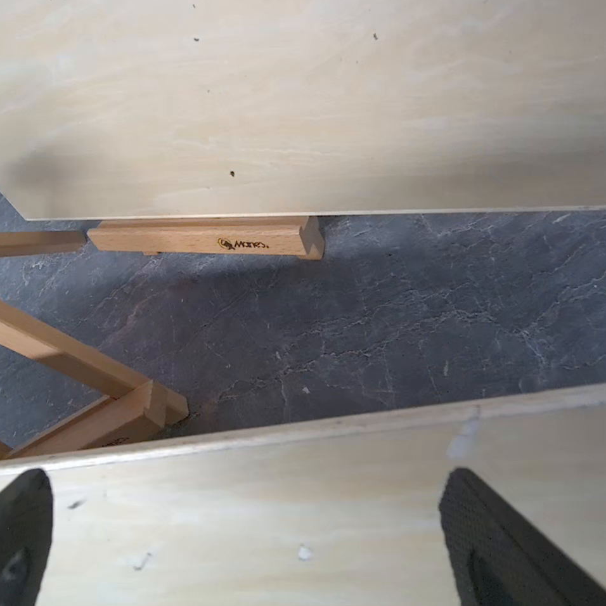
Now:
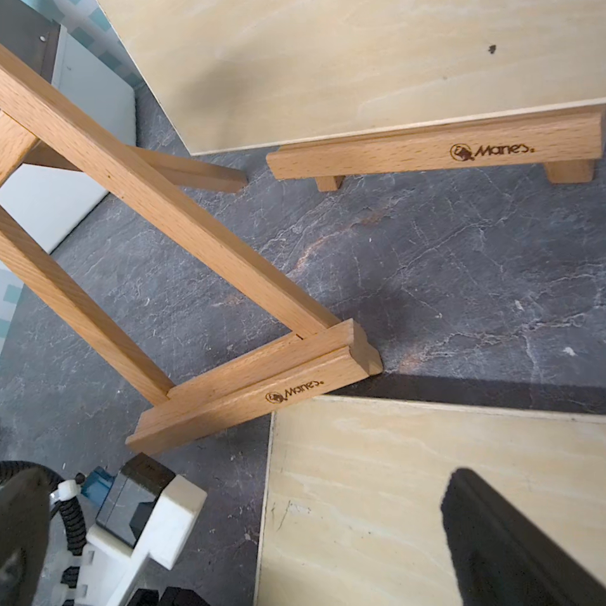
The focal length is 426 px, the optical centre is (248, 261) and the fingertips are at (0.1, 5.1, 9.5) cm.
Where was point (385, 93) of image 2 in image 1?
[169, 192]
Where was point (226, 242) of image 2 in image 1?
[29, 331]
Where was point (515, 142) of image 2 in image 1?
[256, 241]
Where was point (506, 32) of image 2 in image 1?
[237, 164]
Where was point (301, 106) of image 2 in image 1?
[110, 193]
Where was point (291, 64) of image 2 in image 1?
[94, 162]
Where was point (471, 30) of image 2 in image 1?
[216, 160]
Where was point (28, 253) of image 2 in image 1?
out of view
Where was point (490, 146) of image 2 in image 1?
[241, 241]
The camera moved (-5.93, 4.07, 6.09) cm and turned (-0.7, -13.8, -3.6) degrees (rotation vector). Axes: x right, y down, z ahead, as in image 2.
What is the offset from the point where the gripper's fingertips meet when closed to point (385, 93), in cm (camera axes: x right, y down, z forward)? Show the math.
Same point in image 1: (169, 192)
Lens distortion: small
Without the rotation = (169, 192) rotated by (0.7, 13.8, 3.6) degrees = (277, 186)
Disparity in x = 277 − 385 = -108 px
Pixels from centre = 277 − 248 = 29 px
Depth = (focal length × move right − pixels from centre × move ahead) ÷ disparity = (426 × (-5.93) − 29 × 6.09) ÷ (-108) = (-2526.18 − 176.61) ÷ (-108) = -2702.79 ÷ (-108) = 25.0 cm
Right of the camera ≈ 8.0 cm
Down from the camera ≈ -9.3 cm
From the fingertips = (right, down, depth) − fingertips = (8.0, -9.3, 25.0) − (0.1, 5.1, 9.5) = (7.9, -14.4, 15.5) cm
Is that point where the fingertips would close? no
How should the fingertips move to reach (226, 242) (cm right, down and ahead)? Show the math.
Same point in image 1: (29, 331)
Lens distortion: small
Without the rotation = (29, 331) rotated by (0.7, 13.8, 3.6) degrees = (143, 310)
Disparity in x = 143 − 226 = -83 px
Pixels from centre = 143 − 248 = -105 px
Depth = (focal length × move right − pixels from centre × move ahead) ÷ disparity = (426 × (-5.93) − (-105) × 6.09) ÷ (-83) = (-2526.18 − (-639.45)) ÷ (-83) = -1886.73 ÷ (-83) = 22.7 cm
Right of the camera = (x − centre x) × depth ÷ focal length = (226 − 248) × 22.7 ÷ 426 = -1.2 cm
Down from the camera = (y − centre y) × depth ÷ focal length = (242 − 261) × 22.7 ÷ 426 = -1.0 cm
From the fingertips = (right, down, depth) − fingertips = (-1.2, -1.0, 22.7) − (0.1, 5.1, 9.5) = (-1.3, -6.1, 13.2) cm
Is that point where the fingertips would close? no
